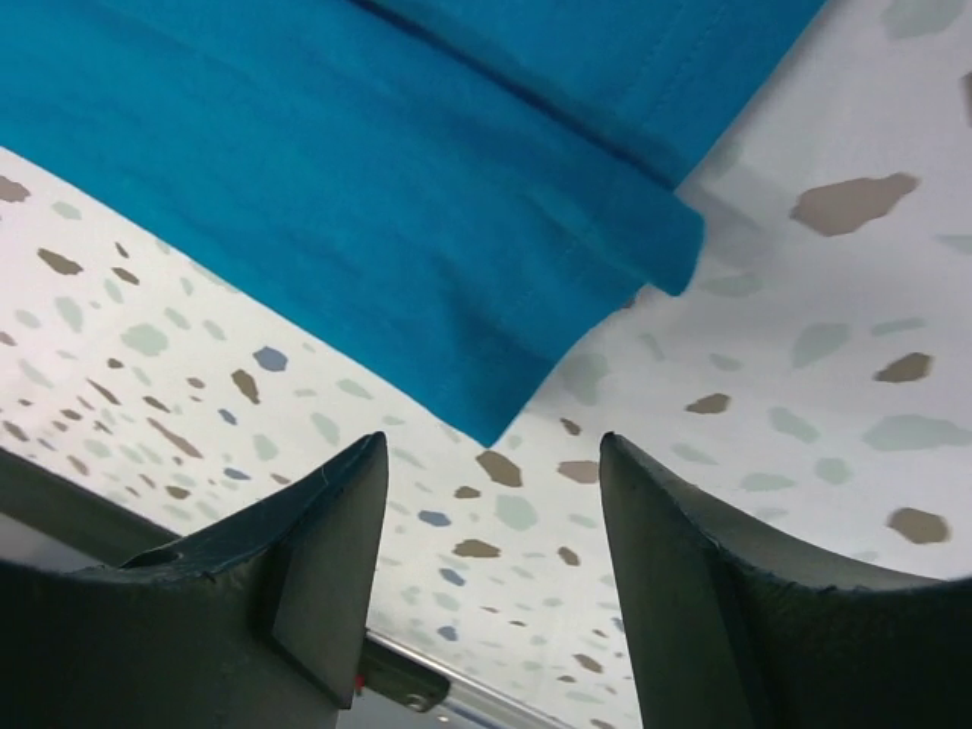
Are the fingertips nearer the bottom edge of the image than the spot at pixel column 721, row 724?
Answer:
no
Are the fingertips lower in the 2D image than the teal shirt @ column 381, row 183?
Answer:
yes
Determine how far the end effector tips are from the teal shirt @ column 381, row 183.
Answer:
roughly 7.3 centimeters
